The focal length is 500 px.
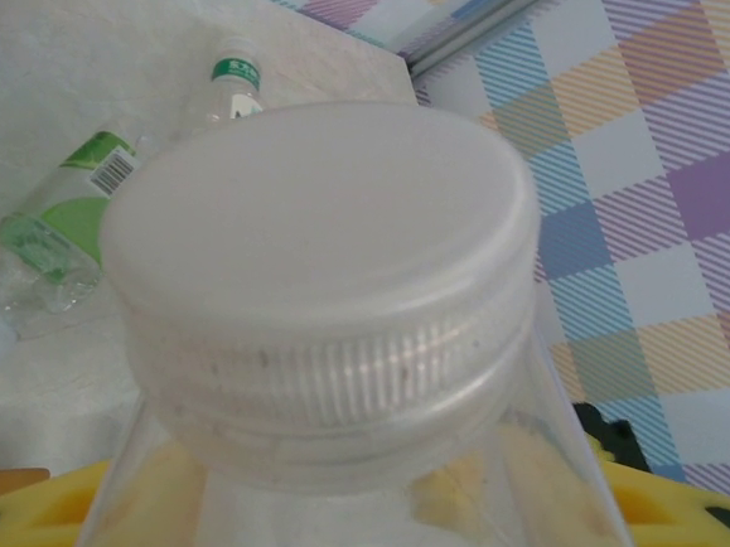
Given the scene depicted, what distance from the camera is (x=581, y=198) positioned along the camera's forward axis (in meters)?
0.672

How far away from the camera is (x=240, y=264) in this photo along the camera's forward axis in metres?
0.063

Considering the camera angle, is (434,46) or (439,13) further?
(434,46)

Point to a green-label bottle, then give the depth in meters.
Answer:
[56, 213], 0.243 meters

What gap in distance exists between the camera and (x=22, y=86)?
303mm

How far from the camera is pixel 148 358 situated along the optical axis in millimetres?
66

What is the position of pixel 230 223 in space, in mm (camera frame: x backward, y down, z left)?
(-69, -7, 19)

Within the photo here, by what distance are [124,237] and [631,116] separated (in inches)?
27.49

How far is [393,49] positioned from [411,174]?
731 millimetres

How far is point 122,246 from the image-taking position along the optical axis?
2.60 inches

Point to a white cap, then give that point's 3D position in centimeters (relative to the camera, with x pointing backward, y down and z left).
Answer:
[322,256], at (-6.4, -0.2, 0.6)

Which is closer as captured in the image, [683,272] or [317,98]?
[317,98]

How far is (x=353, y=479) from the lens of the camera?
6.8 centimetres

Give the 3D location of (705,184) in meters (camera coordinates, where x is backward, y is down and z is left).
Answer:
(-0.590, -0.104, -0.398)

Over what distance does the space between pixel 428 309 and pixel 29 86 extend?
35.6cm

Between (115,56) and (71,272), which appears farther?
(115,56)

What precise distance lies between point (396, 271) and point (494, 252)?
0.014 metres

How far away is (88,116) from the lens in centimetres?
33.2

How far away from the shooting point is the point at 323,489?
6.8 cm
